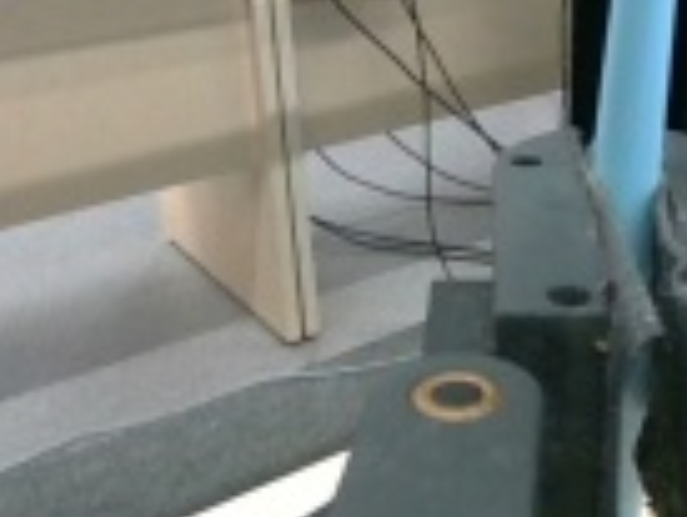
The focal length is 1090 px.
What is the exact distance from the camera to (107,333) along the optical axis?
197.1cm

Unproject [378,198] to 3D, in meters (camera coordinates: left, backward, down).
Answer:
(-0.079, -2.284, -0.127)

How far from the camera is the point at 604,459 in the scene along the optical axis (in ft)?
0.270

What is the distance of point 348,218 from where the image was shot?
222.2 centimetres

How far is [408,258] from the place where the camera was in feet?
6.780

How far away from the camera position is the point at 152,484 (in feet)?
5.215

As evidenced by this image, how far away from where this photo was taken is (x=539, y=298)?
0.081 metres

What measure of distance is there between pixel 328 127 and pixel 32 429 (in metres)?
0.623

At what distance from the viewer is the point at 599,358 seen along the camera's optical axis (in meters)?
0.080

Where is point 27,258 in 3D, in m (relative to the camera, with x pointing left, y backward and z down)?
(0.607, -2.281, -0.008)

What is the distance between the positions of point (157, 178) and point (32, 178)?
171 millimetres

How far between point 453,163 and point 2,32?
37.81 inches

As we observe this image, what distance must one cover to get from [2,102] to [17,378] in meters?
0.537

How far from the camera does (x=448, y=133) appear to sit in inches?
84.69

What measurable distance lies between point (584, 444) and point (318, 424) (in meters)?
1.599

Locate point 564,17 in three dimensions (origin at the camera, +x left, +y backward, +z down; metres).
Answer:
(-0.367, -1.762, -0.401)

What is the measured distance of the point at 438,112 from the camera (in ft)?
5.757
